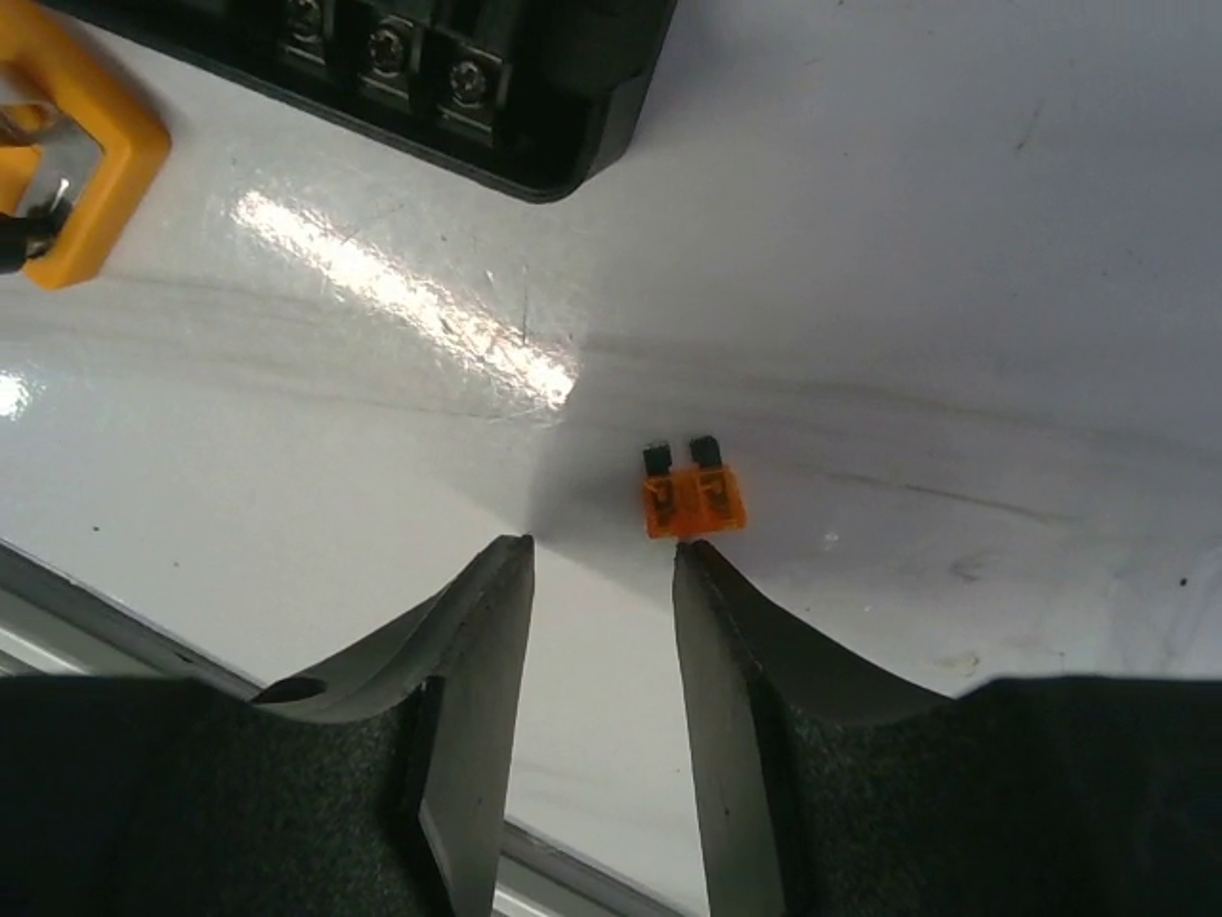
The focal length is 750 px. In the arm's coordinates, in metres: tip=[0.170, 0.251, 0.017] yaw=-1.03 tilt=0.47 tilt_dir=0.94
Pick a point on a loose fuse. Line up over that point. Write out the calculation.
Loose fuse: pixel (690, 503)
Spot straight below the gripper: (595, 538)
Error right in the picture ≈ 0.021 m
Error up in the picture ≈ 0.013 m
Picture right, in the arm's axes = (cos(yaw), sin(yaw)) = (cos(-1.03), sin(-1.03)) = (0.515, -0.857)
Picture up, in the arm's axes = (-sin(yaw), cos(yaw)) = (0.857, 0.515)
Move = error right * picture right + error up * picture up = 0.021 * (0.515, -0.857) + 0.013 * (0.857, 0.515) = (0.022, -0.011) m
New position = tip + move = (0.170, 0.251) + (0.022, -0.011) = (0.192, 0.240) m
Distance to move = sqrt(0.022^2 + (-0.011)^2) = 0.025 m
Lined up already (within 0.02 m)? 0.025 >= 0.02, so no
